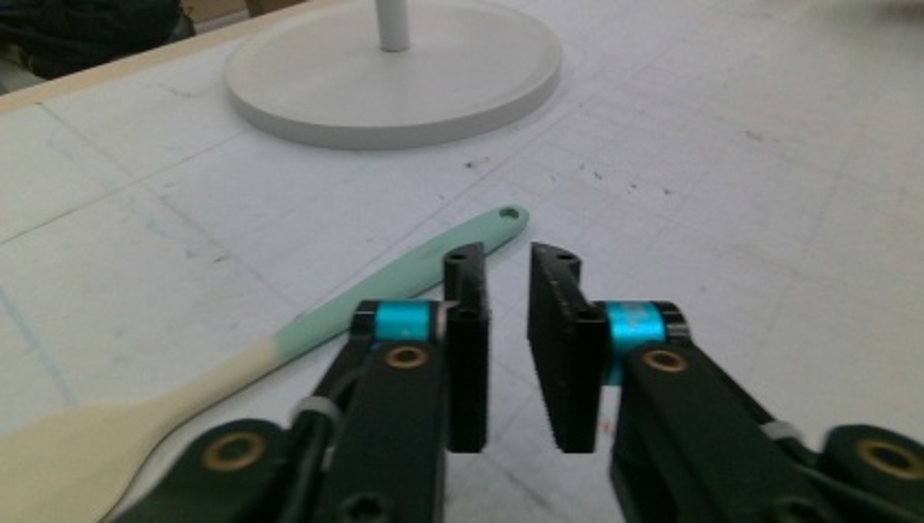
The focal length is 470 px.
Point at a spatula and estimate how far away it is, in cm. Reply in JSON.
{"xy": [73, 458], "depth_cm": 12.5}
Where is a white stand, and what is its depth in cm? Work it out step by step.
Position in the image: (338, 90)
Edges: (227, 74), (556, 74)
Span in the image = 556 - 227 = 329 px
True span ≈ 19.1 cm
Distance = focal length · true span / span in the image = 470 · 19.1 / 329 = 27.3 cm
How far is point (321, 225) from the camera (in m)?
0.194
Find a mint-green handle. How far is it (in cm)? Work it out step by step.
Position in the image: (412, 273)
Edges: (278, 353), (522, 209)
Span in the image = √((522 - 278)² + (353 - 209)²) = 283 px
True span ≈ 10.5 cm
Distance = focal length · true span / span in the image = 470 · 10.5 / 283 = 17.4 cm
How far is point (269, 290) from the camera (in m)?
0.168
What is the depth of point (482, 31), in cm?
32.0
